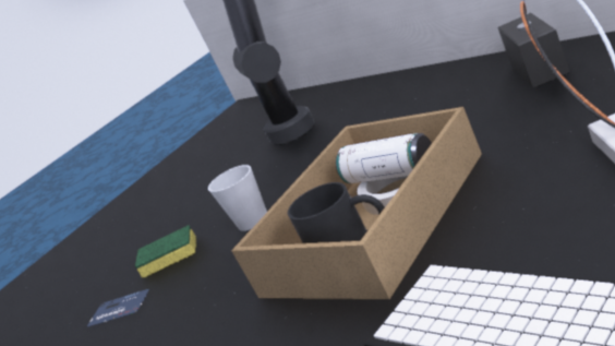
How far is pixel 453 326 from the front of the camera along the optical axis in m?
0.701

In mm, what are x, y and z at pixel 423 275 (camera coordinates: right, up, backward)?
(125, -110, -797)

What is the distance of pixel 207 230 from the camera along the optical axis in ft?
3.943

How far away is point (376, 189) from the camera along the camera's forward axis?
1.046 m

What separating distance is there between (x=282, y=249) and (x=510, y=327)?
0.969ft

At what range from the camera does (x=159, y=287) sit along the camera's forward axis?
3.601 feet

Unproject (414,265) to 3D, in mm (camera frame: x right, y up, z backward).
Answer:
(124, -106, -851)

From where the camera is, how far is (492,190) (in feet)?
3.017

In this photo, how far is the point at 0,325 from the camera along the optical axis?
1.235 m

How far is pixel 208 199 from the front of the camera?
1.322 meters

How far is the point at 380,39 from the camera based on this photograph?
146.8cm

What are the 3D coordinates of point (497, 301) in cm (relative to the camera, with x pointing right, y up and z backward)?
(18.2, -12.3, -70.3)

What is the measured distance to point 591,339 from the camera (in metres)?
0.608
